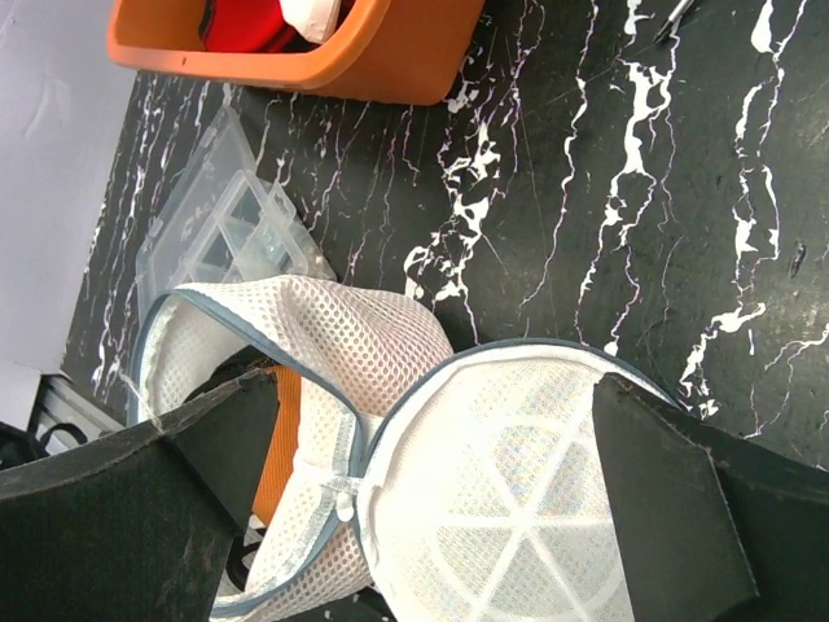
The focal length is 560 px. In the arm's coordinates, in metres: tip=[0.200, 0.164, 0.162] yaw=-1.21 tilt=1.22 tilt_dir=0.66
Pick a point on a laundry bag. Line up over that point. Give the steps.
Laundry bag: pixel (442, 506)
Spot straight below the gripper: (639, 413)
Error right in the picture ≈ -0.071 m
Error up in the picture ≈ -0.041 m
Picture right, in the arm's axes = (cos(yaw), sin(yaw)) = (cos(-1.21), sin(-1.21)) = (0.353, -0.936)
Picture up, in the arm's axes = (-sin(yaw), cos(yaw)) = (0.936, 0.353)
Move = error right * picture right + error up * picture up = -0.071 * (0.353, -0.936) + (-0.041) * (0.936, 0.353) = (-0.063, 0.052) m
Goal = tip + move = (0.200, 0.164) + (-0.063, 0.052) = (0.137, 0.216) m
Distance to move = sqrt((-0.063)^2 + 0.052^2) = 0.082 m
Lined up to begin with (within 0.02 m)? 0.082 >= 0.02, so no
